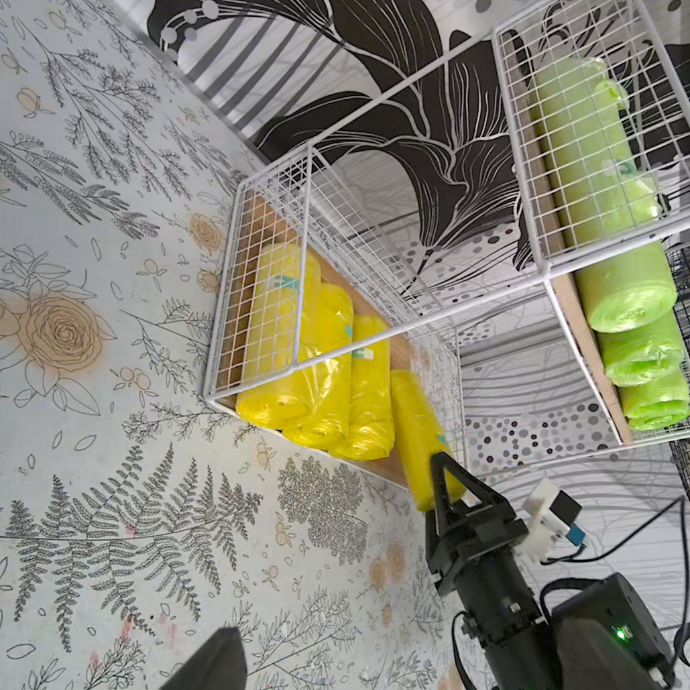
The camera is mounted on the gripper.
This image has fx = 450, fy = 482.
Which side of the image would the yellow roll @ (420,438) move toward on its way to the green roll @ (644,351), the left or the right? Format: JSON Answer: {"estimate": "right"}
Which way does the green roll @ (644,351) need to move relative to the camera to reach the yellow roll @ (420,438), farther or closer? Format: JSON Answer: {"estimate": "farther"}
